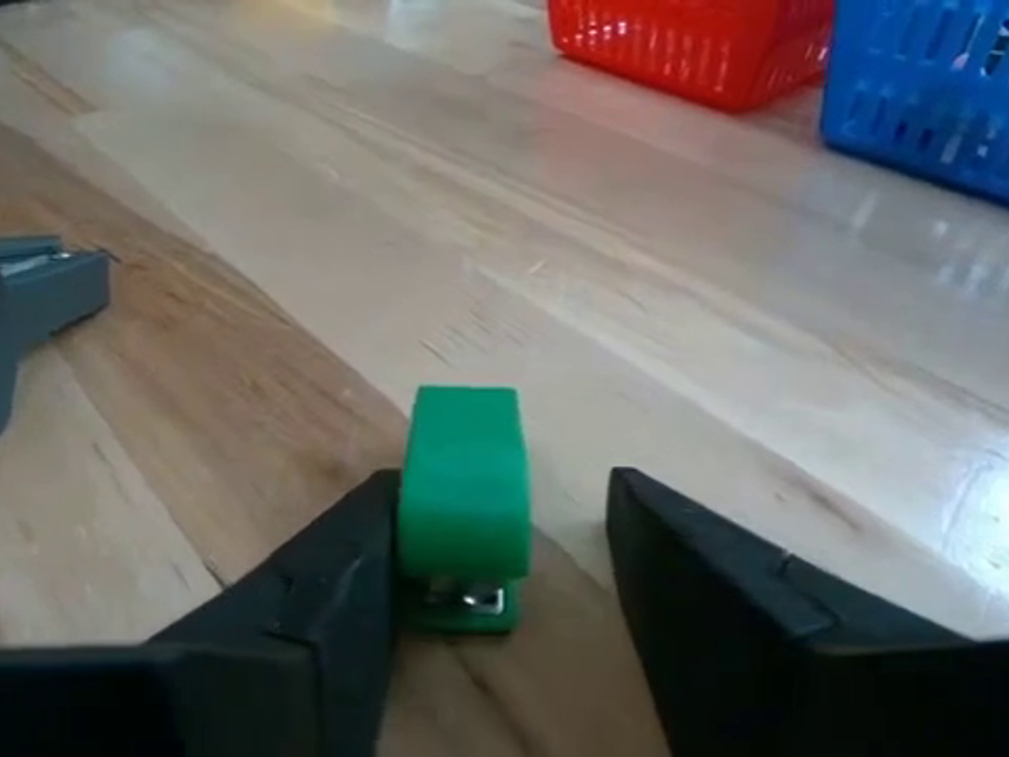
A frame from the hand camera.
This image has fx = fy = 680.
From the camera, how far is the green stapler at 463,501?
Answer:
Maybe 8.7 cm.
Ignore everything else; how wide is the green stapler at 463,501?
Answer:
The green stapler at 463,501: about 1.7 cm.
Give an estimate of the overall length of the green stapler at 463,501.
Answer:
Maybe 3.6 cm.
